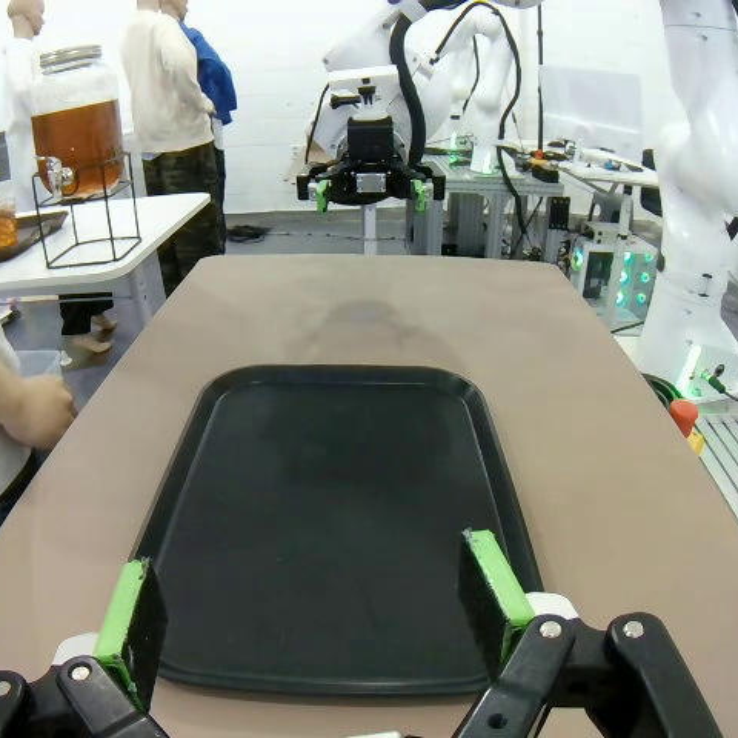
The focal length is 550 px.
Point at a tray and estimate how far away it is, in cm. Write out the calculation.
Pixel: (320, 492)
Endpoints: (143, 531), (525, 531)
Size in pixels = 525 − 143 = 382 px
Real size ≈ 26.8 cm
Distance from the camera = focal length × real size ÷ size in pixels = 550 × 26.8 ÷ 382 = 38.6 cm
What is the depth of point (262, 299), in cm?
72.0
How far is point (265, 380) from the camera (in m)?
0.54
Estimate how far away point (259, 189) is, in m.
3.82
